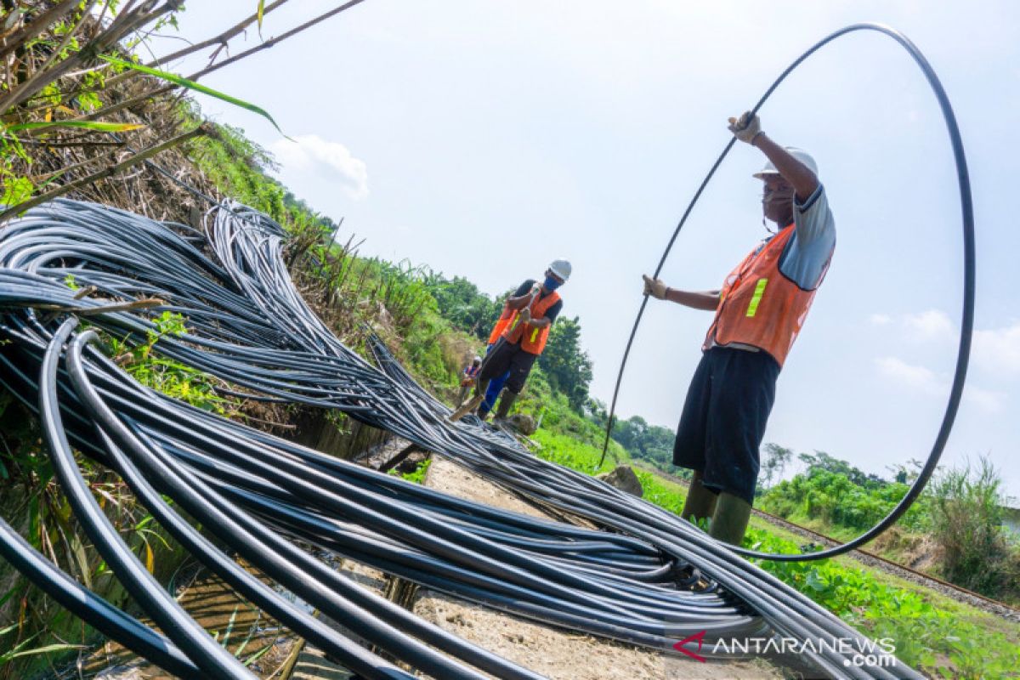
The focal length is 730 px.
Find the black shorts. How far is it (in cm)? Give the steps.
Location: (726, 418)
Edges: (714, 490), (739, 351)
Apparent size = sqrt((739 - 714)**2 + (490 - 351)**2) = 141 px
Physical size ~ 57.0 cm
Depth = focal length * physical size / apparent size = 730 * 57.0 / 141 = 295.1 cm
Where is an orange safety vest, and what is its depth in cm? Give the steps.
Location: (761, 303)
Edges: (745, 343), (790, 224)
Apparent size = sqrt((790 - 745)**2 + (343 - 224)**2) = 127 px
Physical size ~ 52.0 cm
Depth = focal length * physical size / apparent size = 730 * 52.0 / 127 = 298.9 cm
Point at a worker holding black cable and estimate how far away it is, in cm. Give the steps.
Location: (750, 337)
Edges: (711, 533), (794, 148)
Apparent size = sqrt((794 - 711)**2 + (533 - 148)**2) = 394 px
Physical size ~ 159.7 cm
Depth = focal length * physical size / apparent size = 730 * 159.7 / 394 = 295.9 cm
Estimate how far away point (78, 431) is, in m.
1.459
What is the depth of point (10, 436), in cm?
160.8
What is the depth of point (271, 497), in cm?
145.6
